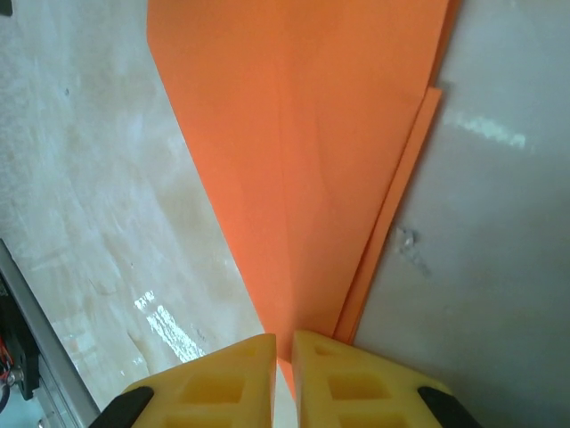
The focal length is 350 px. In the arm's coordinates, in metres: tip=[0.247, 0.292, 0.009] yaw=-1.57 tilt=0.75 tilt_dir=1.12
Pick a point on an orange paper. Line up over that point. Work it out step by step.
Orange paper: at (299, 100)
Spot straight below the gripper: (291, 347)
Error right in the picture: about 0.005 m
Error up in the picture: about 0.064 m
Picture right, in the arm's axes = (cos(yaw), sin(yaw)) = (cos(-1.57), sin(-1.57)) = (0.001, -1.000)
Picture up, in the arm's axes = (-sin(yaw), cos(yaw)) = (1.000, 0.001)
Move = error right * picture right + error up * picture up = 0.005 * (0.001, -1.000) + 0.064 * (1.000, 0.001) = (0.064, -0.005) m
Target = tip + move = (0.247, 0.292) + (0.064, -0.005) = (0.311, 0.287) m
Length of the move = sqrt(0.064^2 + (-0.005)^2) = 0.064 m
Lined up before moving (within 0.02 m)? 0.064 >= 0.02, so no
